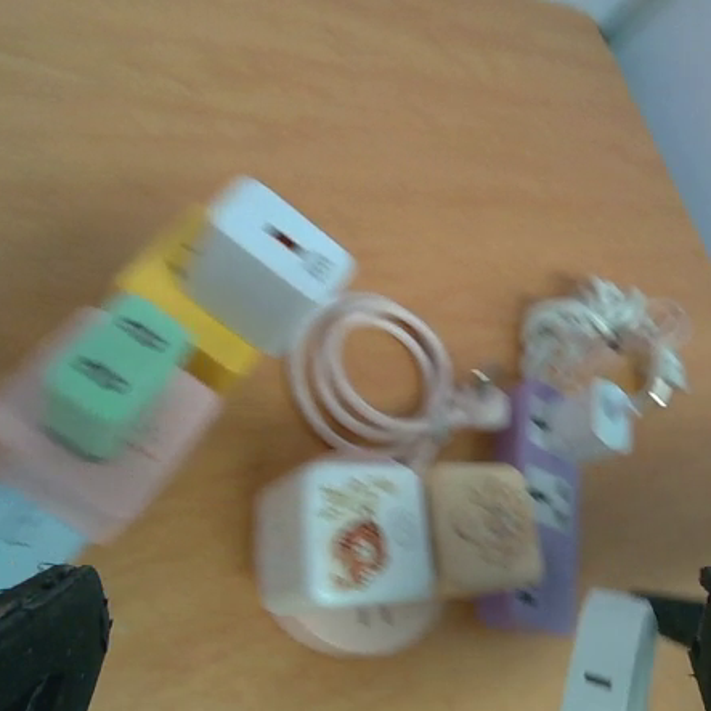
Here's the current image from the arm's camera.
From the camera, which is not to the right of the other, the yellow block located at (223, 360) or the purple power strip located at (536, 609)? The yellow block
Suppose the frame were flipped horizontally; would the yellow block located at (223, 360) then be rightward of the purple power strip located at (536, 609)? Yes
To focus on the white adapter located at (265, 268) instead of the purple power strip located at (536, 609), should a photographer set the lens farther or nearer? Nearer
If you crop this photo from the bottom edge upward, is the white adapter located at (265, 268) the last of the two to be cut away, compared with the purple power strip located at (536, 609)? Yes
